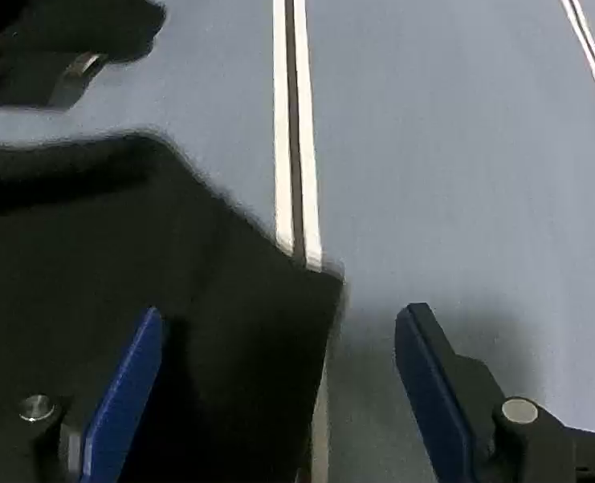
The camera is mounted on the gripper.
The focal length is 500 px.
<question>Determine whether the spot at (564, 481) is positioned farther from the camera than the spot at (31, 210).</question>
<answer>no</answer>
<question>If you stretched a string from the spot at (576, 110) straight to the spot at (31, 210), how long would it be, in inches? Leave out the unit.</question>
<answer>10.0</answer>
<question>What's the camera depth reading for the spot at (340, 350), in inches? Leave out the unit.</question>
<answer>6.7</answer>
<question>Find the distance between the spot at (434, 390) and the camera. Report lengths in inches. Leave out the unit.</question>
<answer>3.7</answer>
